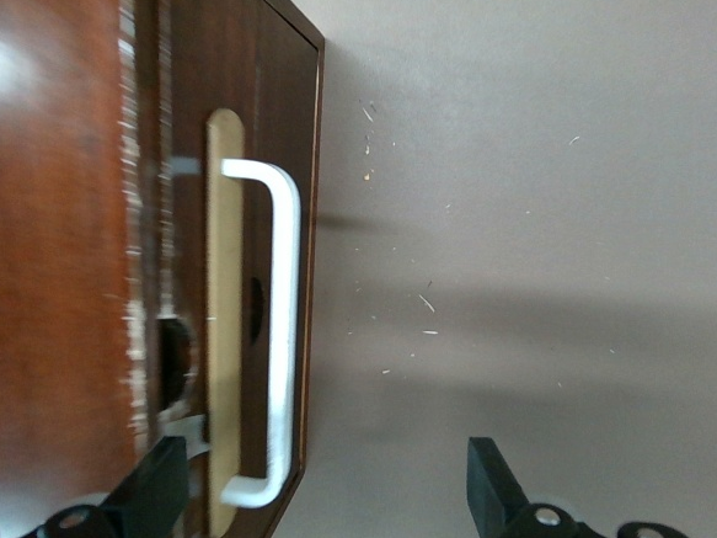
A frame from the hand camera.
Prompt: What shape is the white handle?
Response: A long bar with bent ends

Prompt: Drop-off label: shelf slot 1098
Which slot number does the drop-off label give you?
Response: The label gives shelf slot 1098.

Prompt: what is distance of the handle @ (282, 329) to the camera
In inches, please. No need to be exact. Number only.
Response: 8

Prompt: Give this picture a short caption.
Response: Gripper near a worn wooden cabinet

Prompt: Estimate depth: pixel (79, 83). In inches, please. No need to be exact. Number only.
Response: 6

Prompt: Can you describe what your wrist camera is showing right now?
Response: A dark reddish-brown wooden piece of furniture with chipped edges fills the left side, with a white handle mounted on a tan strip. To the right is a plain grey surface scattered with small pale splinters or crumbs. Two dark gripper fingers reach in from the bottom edge.

